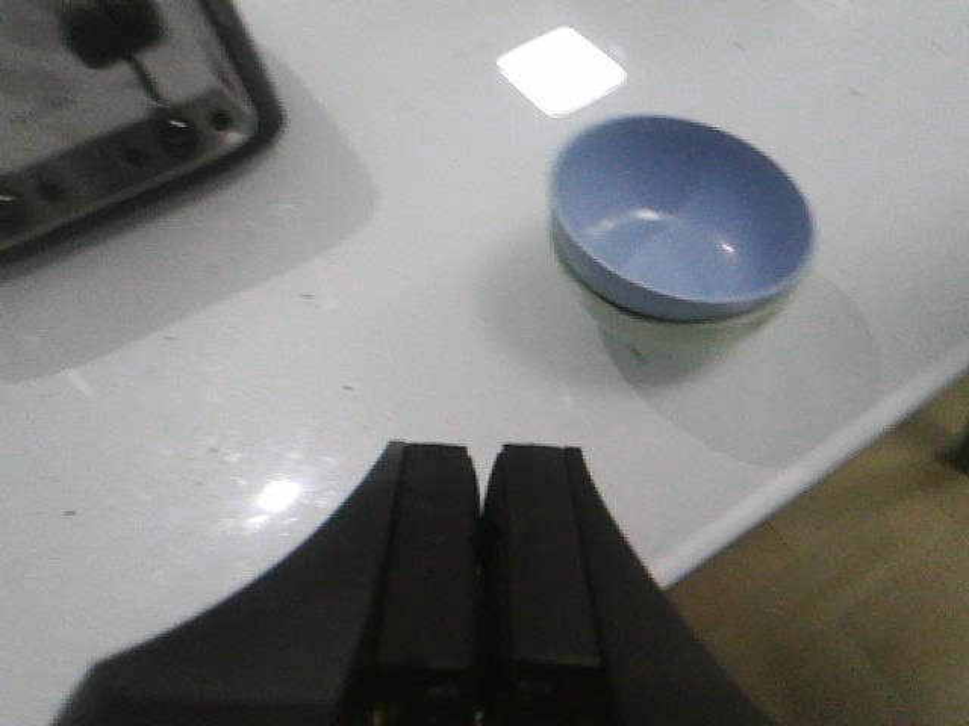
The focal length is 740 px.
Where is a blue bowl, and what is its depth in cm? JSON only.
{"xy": [682, 226], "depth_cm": 43.4}
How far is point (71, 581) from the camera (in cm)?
36.7
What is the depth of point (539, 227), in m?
0.477
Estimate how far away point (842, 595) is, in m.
1.083
